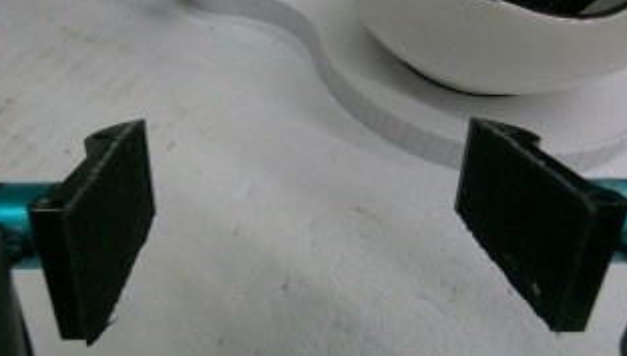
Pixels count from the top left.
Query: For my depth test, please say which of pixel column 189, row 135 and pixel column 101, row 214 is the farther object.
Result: pixel column 189, row 135
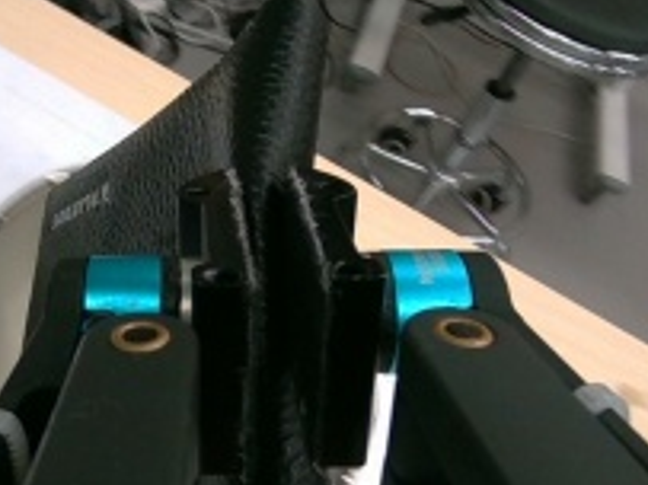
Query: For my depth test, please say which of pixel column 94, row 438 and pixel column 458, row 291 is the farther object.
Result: pixel column 458, row 291
